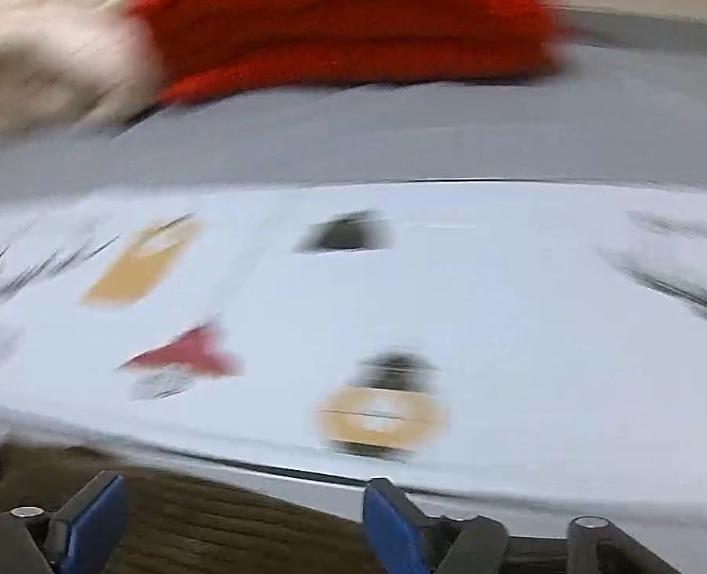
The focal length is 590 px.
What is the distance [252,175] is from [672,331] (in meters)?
0.306

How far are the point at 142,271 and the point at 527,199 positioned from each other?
239 millimetres

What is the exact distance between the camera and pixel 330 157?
437 mm

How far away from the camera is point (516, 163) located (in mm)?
394

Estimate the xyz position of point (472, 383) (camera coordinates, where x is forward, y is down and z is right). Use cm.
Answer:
(23.6, 3.8, 4.9)

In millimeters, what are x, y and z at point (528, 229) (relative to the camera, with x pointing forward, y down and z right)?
(326, -34, 100)

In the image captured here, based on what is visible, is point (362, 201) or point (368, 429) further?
point (362, 201)

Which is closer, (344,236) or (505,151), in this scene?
(344,236)

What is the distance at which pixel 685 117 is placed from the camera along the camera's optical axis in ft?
1.455

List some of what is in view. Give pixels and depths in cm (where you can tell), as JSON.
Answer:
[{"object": "ribbed olive pants", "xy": [220, 557]}, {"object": "grey bed", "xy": [645, 136], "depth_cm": 41.7}, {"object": "pale printed sheet", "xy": [487, 309], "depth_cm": 27.3}]

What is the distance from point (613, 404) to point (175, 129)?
0.476 m

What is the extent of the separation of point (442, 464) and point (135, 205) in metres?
0.316

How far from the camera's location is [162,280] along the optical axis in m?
0.329

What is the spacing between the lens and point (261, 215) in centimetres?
37.5

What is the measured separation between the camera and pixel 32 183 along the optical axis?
19.99 inches

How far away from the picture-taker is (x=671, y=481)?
0.601 ft

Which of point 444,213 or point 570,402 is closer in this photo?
point 570,402

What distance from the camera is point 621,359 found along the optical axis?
0.235 meters
